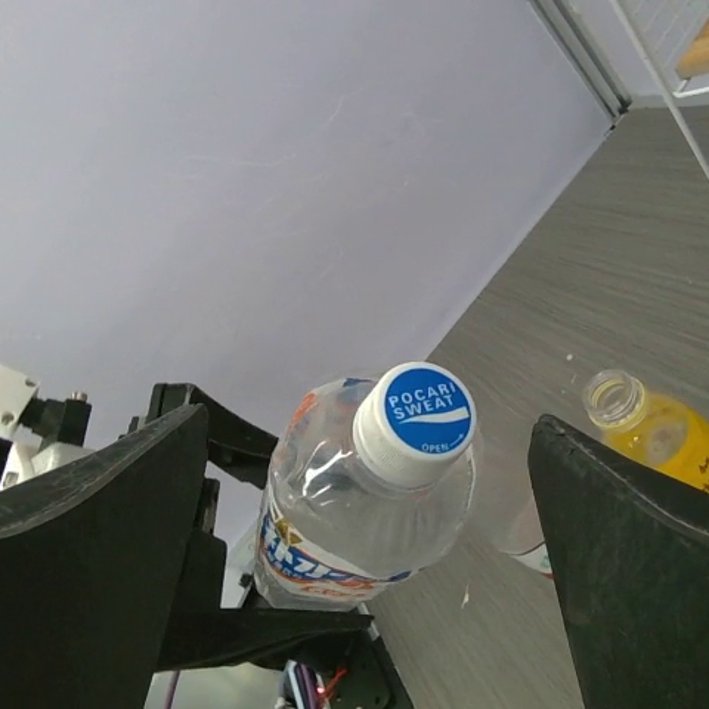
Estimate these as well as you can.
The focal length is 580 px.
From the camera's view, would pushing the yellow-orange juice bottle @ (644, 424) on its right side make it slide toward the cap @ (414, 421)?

yes

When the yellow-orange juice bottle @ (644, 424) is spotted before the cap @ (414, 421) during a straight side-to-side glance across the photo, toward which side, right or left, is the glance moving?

left

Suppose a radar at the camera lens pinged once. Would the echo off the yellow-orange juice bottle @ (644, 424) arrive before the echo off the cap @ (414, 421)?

no

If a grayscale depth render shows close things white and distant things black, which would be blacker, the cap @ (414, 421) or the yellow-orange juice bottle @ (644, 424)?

the yellow-orange juice bottle

